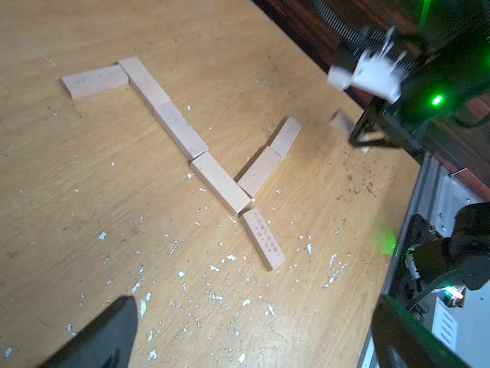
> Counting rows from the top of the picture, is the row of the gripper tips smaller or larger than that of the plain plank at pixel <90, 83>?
The row number is larger for the gripper tips.
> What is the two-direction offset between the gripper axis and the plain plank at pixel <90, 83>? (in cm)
In its own frame, the gripper should go toward the plain plank at pixel <90, 83> by 21.0 cm to the left and 3.3 cm up.
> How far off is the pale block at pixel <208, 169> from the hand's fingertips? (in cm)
The gap from the gripper tips to the pale block at pixel <208, 169> is around 25.2 cm.
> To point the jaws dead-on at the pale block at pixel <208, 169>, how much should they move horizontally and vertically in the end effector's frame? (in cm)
To center the pale block at pixel <208, 169> on the tool axis, the gripper moves 5.6 cm to the left and 6.6 cm down.
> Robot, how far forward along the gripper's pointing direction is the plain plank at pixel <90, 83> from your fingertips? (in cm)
To be level with the plain plank at pixel <90, 83>, the gripper must still advance 27.6 cm.
